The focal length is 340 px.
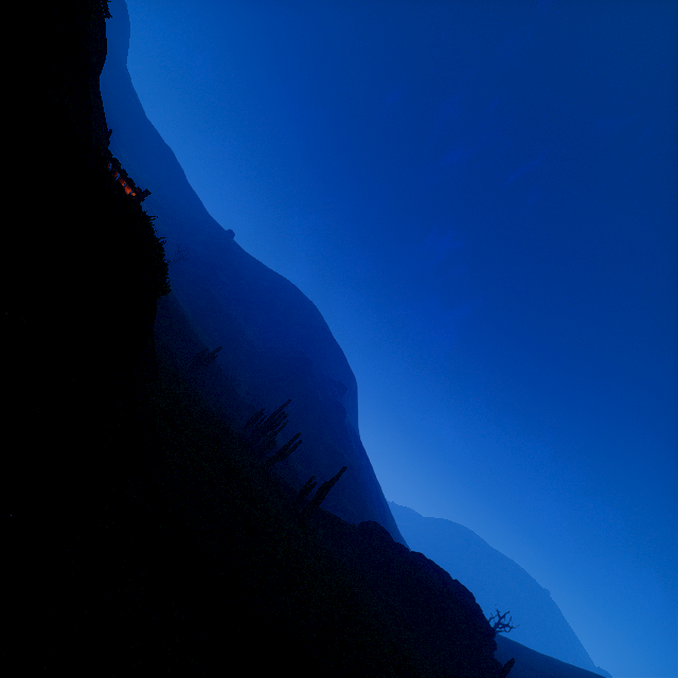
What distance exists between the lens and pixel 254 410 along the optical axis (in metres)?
48.1

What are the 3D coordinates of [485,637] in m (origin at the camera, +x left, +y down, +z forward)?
(-10.39, 21.13, 24.02)

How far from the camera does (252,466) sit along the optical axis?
68.5 feet

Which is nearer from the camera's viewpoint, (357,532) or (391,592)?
(391,592)

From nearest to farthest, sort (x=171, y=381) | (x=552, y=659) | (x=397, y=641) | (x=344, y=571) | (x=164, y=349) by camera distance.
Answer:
1. (x=397, y=641)
2. (x=344, y=571)
3. (x=171, y=381)
4. (x=164, y=349)
5. (x=552, y=659)

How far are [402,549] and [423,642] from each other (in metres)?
8.05

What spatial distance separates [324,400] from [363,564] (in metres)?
53.8

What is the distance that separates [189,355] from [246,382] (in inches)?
942

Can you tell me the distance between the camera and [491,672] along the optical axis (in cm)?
2195

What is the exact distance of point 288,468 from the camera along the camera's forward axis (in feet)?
140

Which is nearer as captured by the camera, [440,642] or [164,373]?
[164,373]

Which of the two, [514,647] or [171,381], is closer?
[171,381]

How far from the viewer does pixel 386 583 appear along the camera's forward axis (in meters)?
24.1

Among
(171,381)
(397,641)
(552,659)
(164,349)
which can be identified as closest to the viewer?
(397,641)

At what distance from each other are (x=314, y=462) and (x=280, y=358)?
2735 cm

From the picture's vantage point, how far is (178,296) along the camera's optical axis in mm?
64938

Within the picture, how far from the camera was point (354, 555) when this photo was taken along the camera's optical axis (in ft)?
85.9

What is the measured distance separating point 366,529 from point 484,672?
12.0 meters

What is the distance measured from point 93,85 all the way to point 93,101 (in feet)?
4.31

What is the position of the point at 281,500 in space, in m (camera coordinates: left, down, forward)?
(3.29, 9.20, 19.31)

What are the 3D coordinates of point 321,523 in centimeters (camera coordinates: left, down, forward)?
(132, 1397, 2561)

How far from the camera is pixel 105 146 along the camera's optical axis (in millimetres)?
15188

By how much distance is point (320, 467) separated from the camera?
59.1m
